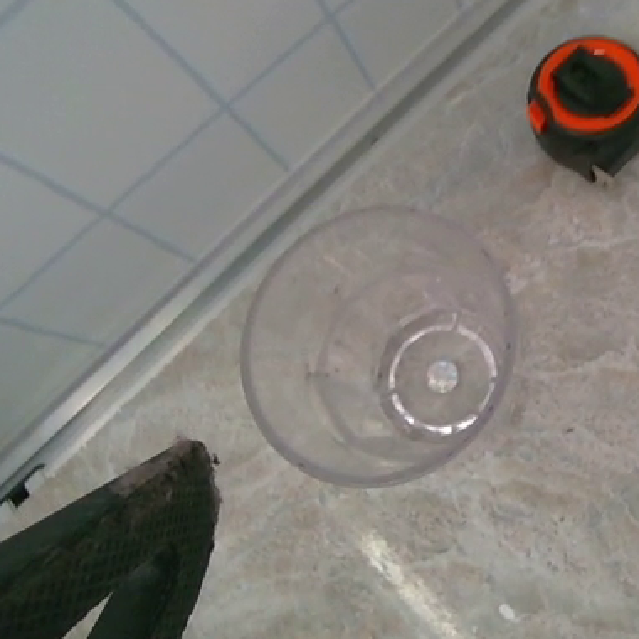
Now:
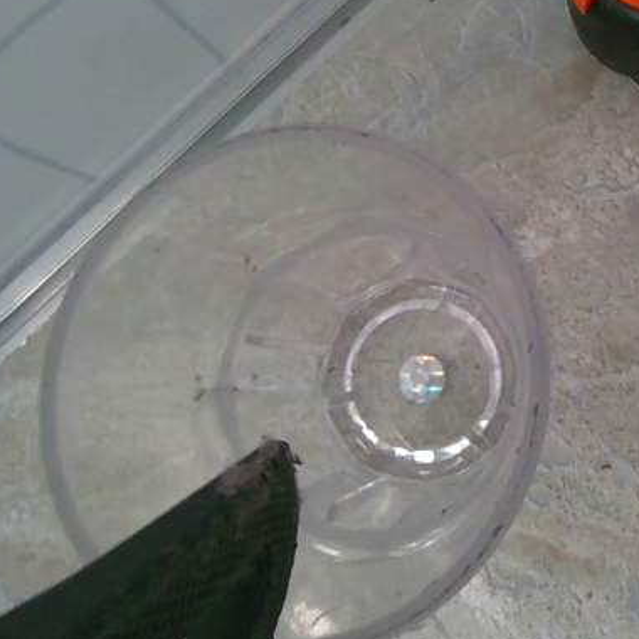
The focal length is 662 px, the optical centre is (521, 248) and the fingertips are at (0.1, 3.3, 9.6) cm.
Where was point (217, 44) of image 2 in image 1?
[286, 160]
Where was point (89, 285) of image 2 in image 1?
[265, 293]
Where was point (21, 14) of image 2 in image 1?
[171, 146]
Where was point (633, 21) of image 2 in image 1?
[570, 136]
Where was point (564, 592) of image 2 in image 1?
[544, 518]
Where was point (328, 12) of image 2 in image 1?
[360, 134]
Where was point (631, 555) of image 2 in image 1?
[589, 490]
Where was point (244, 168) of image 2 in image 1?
[339, 232]
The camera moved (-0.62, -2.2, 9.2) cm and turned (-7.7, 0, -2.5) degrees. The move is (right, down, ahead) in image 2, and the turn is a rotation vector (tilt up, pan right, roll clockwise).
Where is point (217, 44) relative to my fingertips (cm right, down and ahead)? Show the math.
Same point in image 1: (286, 160)
Lens distortion: small
Without the rotation = (286, 160) rotated by (7.7, 0, 2.5) degrees = (285, 57)
Shift in x = 285 - 217 = 68 px
Pixels from centre = 285 - 521 = -236 px
Depth = (focal length * move right - pixels from centre * move ahead) / shift = (662 * (-0.62) - (-236) * 9.2) / 68 = (-410.44 - (-2171.2)) / 68 = 1760.76 / 68 = 25.9 cm
Right of the camera: about -12.0 cm
Down from the camera: about -8.1 cm
From the fingertips = (right, down, depth) - fingertips = (-12.0, -8.1, 25.9) - (0.1, 3.3, 9.6) = (-12.1, -11.4, 16.3) cm
Would closing now pinch that exact spot? no
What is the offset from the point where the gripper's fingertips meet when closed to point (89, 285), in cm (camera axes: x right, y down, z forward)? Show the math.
Same point in image 1: (265, 293)
Lens distortion: small
Without the rotation = (265, 293) rotated by (7.7, 0, 2.5) degrees = (265, 193)
Shift in x = 265 - 89 = 176 px
Pixels from centre = 265 - 521 = -256 px
Depth = (focal length * move right - pixels from centre * move ahead) / shift = (662 * (-0.62) - (-256) * 9.2) / 176 = (-410.44 - (-2355.2)) / 176 = 1944.76 / 176 = 11.0 cm
Right of the camera = (x - centre x) * depth / focal length = (89 - 521) * 11.0 / 662 = -7.2 cm
Down from the camera = (y - centre y) * depth / focal length = (285 - 248) * 11.0 / 662 = 0.6 cm
From the fingertips = (right, down, depth) - fingertips = (-7.2, 0.6, 11.0) - (0.1, 3.3, 9.6) = (-7.3, -2.7, 1.4) cm
Would closing now pinch that exact spot? no
